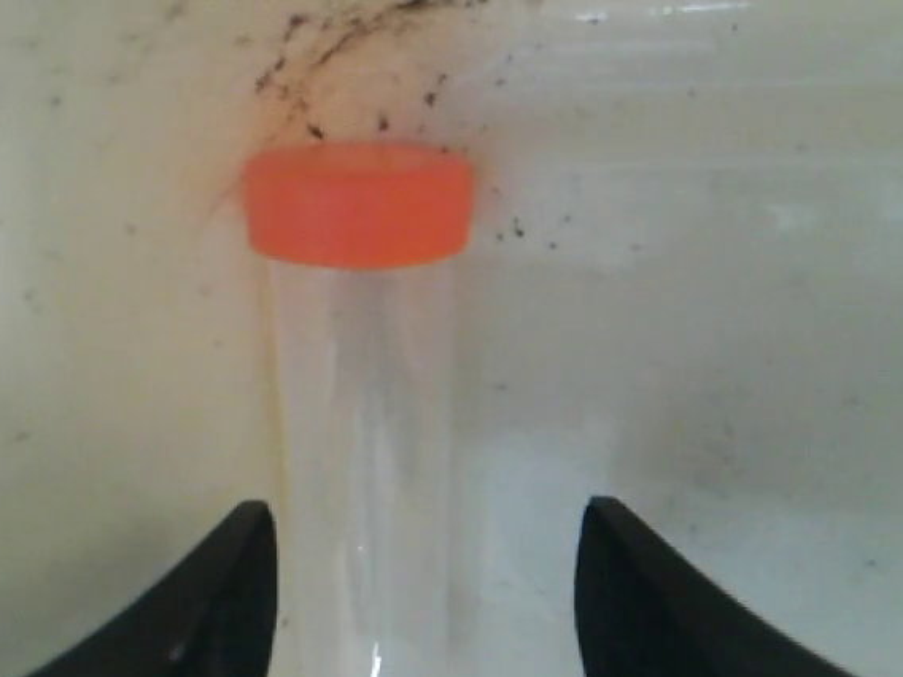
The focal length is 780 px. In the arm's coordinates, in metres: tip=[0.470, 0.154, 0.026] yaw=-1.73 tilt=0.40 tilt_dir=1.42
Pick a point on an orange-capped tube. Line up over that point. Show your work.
Orange-capped tube: pixel (360, 226)
Going straight down, the gripper lands at: (470, 494)
Offset right in the picture ~ -0.006 m
Offset up in the picture ~ 0.053 m
Picture right, in the arm's axes = (cos(yaw), sin(yaw)) = (cos(-1.73), sin(-1.73)) = (-0.159, -0.987)
Picture up, in the arm's axes = (-sin(yaw), cos(yaw)) = (0.987, -0.159)
Move = offset right * picture right + offset up * picture up = -0.006 * (-0.159, -0.987) + 0.053 * (0.987, -0.159) = (0.053, -0.003) m
Goal = tip + move = (0.470, 0.154) + (0.053, -0.003) = (0.523, 0.151) m
Length of the move = sqrt(0.053**2 + (-0.003)**2) = 0.053 m
Lined up already (within 0.02 m)? 0.053 >= 0.02, so no
